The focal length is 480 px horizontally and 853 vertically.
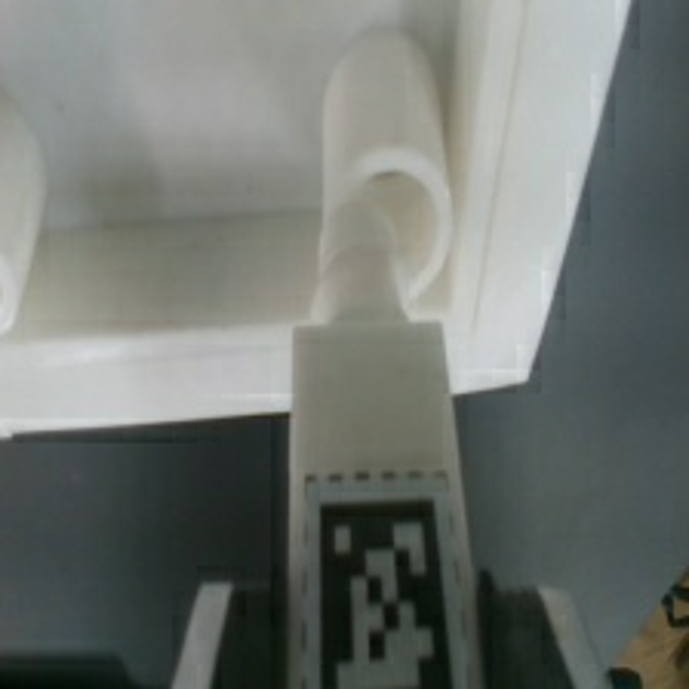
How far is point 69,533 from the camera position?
0.25 meters

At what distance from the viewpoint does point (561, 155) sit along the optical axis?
11.6 centimetres

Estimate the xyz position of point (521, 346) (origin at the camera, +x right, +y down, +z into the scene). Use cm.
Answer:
(5.2, 0.1, 14.8)

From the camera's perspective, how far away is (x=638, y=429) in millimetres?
223

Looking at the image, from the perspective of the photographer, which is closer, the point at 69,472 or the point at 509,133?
the point at 509,133

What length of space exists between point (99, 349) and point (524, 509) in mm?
205

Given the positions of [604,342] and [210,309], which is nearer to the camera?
[210,309]

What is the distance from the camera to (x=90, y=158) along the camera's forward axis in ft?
0.47

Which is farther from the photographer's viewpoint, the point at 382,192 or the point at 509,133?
the point at 382,192

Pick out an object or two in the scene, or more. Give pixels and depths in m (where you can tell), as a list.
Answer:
- panel [186, 309]: 0.143 m
- leg [379, 462]

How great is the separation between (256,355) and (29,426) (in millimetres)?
79

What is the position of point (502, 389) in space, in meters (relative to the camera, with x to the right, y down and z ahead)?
(0.065, 0.012, 0.206)

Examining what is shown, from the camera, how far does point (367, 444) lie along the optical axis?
0.08 meters

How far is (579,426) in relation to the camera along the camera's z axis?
8.70 inches

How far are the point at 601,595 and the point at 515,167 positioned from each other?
251 millimetres

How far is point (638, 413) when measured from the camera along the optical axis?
0.712 feet

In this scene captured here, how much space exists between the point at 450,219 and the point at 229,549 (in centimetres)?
18.7

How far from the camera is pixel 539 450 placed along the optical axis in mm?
229
